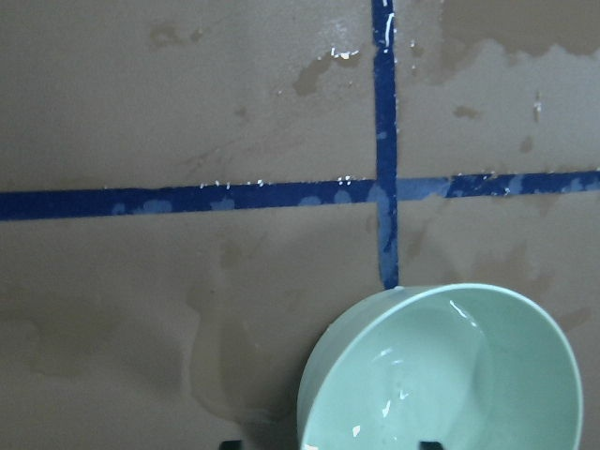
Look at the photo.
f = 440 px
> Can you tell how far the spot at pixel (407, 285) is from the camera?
about 0.198 metres
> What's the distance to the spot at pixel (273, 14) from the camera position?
about 0.171 metres
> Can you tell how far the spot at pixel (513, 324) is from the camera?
about 0.178 metres
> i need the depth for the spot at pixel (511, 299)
about 0.163 metres
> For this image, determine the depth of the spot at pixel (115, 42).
about 0.157 metres
